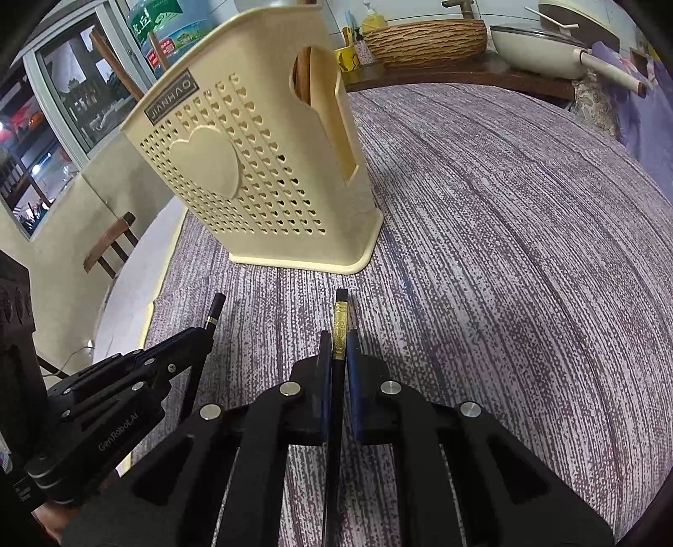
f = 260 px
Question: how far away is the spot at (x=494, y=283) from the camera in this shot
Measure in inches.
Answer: 5.1 inches.

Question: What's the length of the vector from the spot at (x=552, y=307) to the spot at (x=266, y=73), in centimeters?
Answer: 17.4 centimeters.

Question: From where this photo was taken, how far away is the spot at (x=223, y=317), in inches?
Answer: 7.2 inches.

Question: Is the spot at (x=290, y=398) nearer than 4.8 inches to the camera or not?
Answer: Yes.

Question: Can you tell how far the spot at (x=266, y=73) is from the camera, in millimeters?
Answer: 71 millimeters.

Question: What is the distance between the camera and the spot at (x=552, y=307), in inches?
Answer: 4.1 inches.

